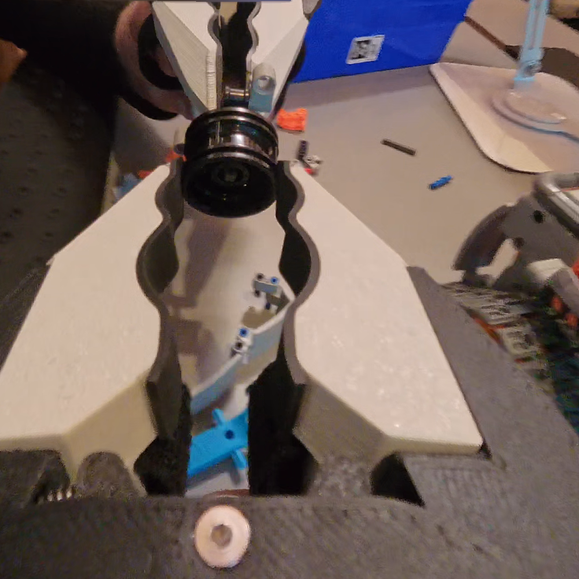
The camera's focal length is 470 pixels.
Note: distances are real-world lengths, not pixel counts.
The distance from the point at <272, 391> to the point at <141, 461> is 70 mm.
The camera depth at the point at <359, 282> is 93 mm.
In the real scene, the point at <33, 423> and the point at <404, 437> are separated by 51 mm, point to point.
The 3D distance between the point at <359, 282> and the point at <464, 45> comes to 671 mm.
